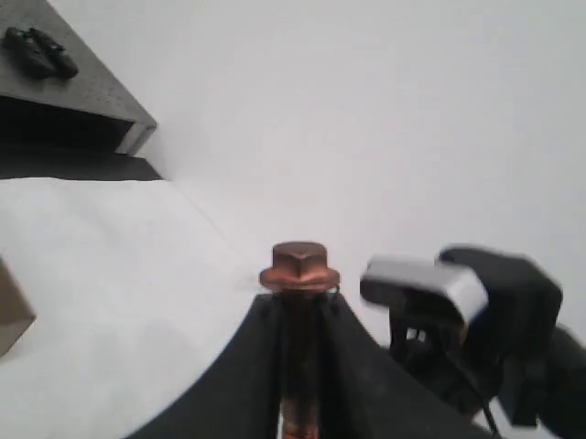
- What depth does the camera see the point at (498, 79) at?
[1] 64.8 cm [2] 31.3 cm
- [1] 64.8 cm
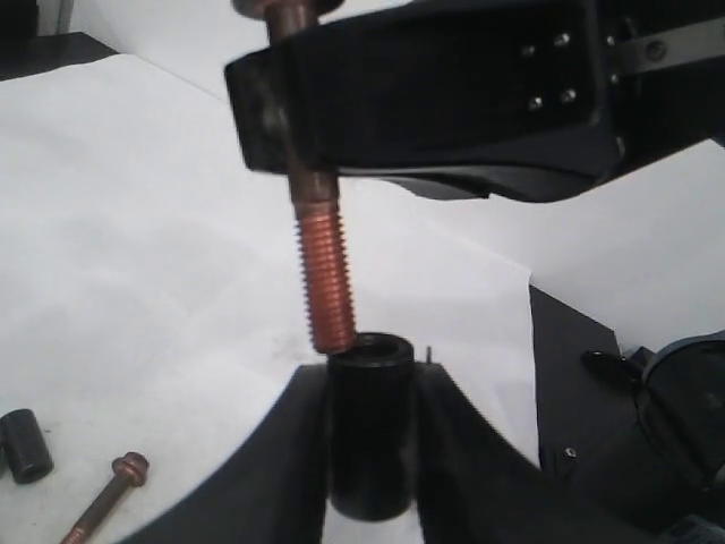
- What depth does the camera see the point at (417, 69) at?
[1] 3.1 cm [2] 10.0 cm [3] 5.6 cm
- [2] 10.0 cm
